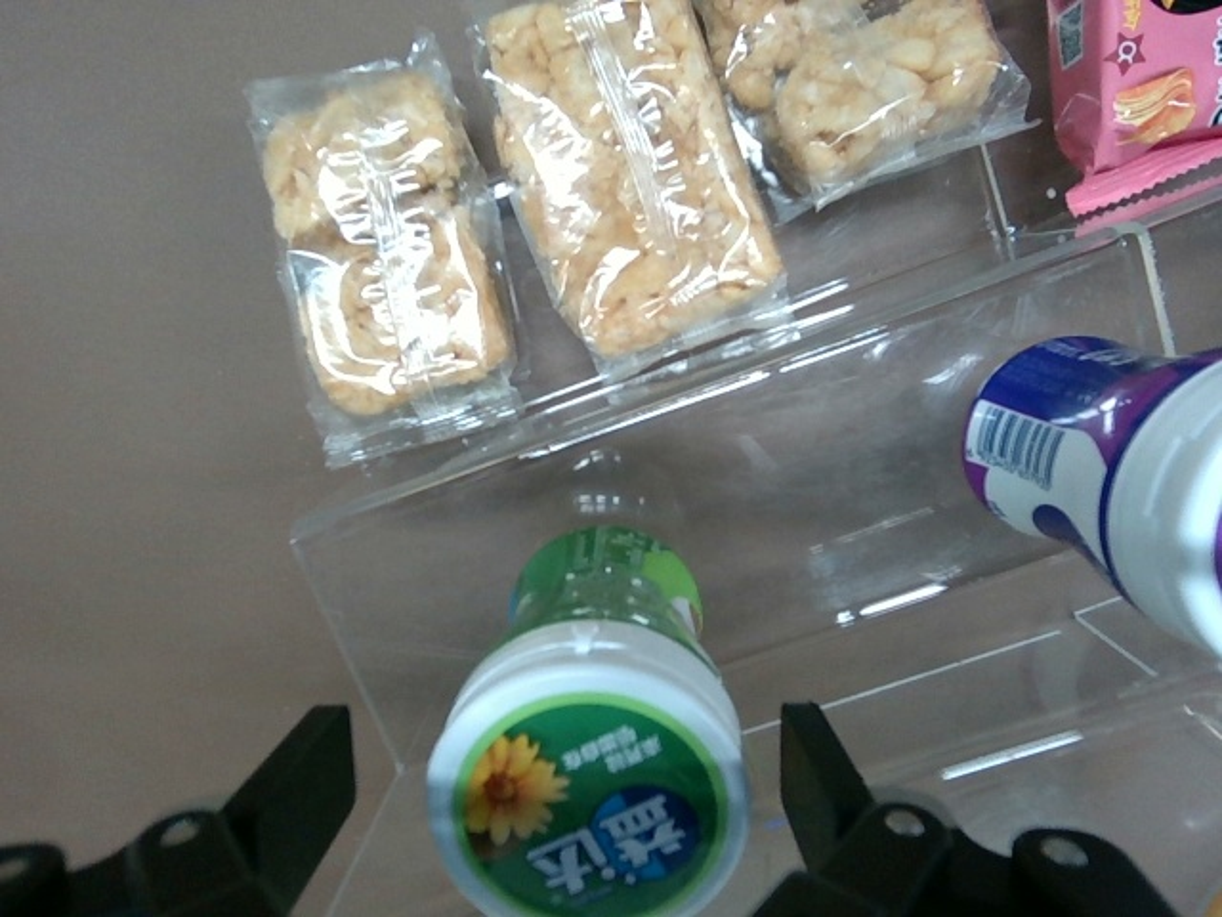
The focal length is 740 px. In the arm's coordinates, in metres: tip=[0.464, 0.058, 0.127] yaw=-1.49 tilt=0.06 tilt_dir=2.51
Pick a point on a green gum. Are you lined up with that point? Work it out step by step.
Green gum: at (587, 759)
Going straight down, the gripper lands at: (573, 712)
Error right in the picture: about 0.007 m
Error up in the picture: about 0.011 m, after correcting for the viewing angle (in raw pixels, the point is below the landing spot)
Picture right, in the arm's axes = (cos(yaw), sin(yaw)) = (cos(-1.49), sin(-1.49)) = (0.081, -0.997)
Picture up, in the arm's axes = (-sin(yaw), cos(yaw)) = (0.997, 0.081)
Move = error right * picture right + error up * picture up = 0.007 * (0.081, -0.997) + 0.011 * (0.997, 0.081) = (0.012, -0.006) m
New position = tip + move = (0.464, 0.058) + (0.012, -0.006) = (0.476, 0.052) m
Distance to move = sqrt(0.012^2 + (-0.006)^2) = 0.013 m
Lined up (within 0.02 m)? 0.013 < 0.02, so yes
